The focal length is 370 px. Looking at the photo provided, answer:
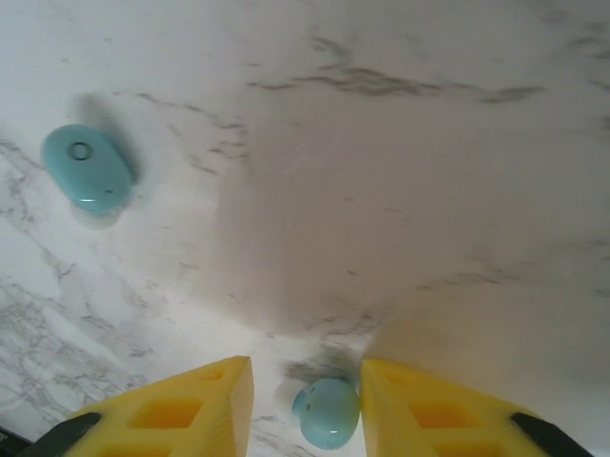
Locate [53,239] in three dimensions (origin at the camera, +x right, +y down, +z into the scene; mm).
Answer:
(-86, 4, 125)

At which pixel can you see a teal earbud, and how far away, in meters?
[327,411], 0.090 meters

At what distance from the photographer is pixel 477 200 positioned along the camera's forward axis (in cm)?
6.3

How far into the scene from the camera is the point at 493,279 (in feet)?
0.224

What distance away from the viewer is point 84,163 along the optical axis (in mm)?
82

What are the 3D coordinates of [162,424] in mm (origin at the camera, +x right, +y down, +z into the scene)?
(-28, 38, 72)

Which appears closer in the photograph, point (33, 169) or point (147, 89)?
point (147, 89)

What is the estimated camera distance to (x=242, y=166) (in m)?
0.079

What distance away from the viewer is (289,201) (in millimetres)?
78

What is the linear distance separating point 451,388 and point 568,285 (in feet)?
0.094

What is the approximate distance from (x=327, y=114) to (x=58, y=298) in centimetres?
13.7

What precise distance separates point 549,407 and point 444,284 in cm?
3.6

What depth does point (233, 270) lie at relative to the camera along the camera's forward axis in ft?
0.315

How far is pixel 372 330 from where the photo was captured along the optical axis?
87 millimetres

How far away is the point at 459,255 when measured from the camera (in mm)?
69

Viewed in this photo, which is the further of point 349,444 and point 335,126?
point 349,444

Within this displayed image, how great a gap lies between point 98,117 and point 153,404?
66 millimetres
